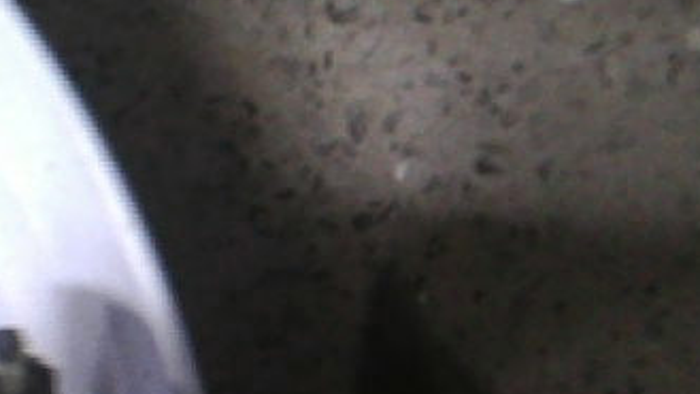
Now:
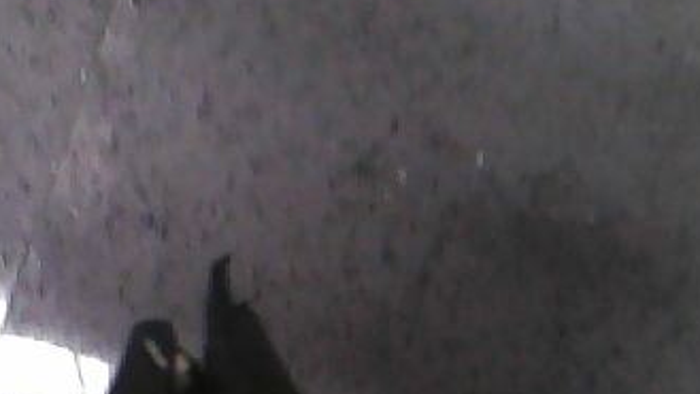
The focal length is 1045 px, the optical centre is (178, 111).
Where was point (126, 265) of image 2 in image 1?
out of view
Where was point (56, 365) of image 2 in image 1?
out of view
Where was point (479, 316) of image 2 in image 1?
out of view
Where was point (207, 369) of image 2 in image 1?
on the gripper
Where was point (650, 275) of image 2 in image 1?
out of view
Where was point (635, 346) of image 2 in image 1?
out of view
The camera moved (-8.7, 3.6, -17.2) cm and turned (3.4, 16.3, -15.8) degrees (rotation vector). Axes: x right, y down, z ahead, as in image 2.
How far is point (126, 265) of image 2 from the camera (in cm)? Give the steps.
In image 1: out of view, so can't triangulate
Depth ≈ 29.0 cm
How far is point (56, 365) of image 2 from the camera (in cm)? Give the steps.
In image 1: out of view, so can't triangulate
Depth ≈ 28.8 cm
